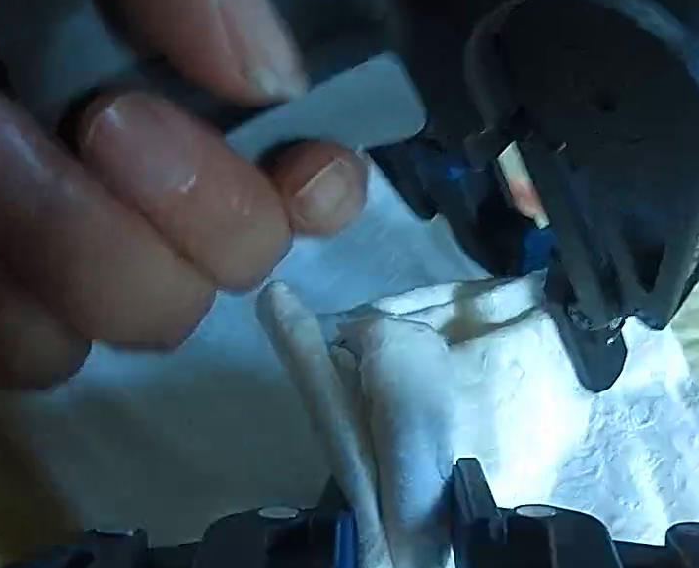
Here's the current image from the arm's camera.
the spot at pixel (x=588, y=186) camera range:
0.125 m.
lens-to-spot at pixel (x=653, y=103) distance:
0.099 m.
farther target (the spot at pixel (x=696, y=118), the spot at pixel (x=441, y=92)):
The spot at pixel (x=441, y=92).
the spot at pixel (x=499, y=12) depth from viewpoint:
0.103 m.
camera depth of the spot at pixel (x=161, y=308):
0.107 m.
distance from camera to the spot at pixel (x=594, y=301):
0.151 m.
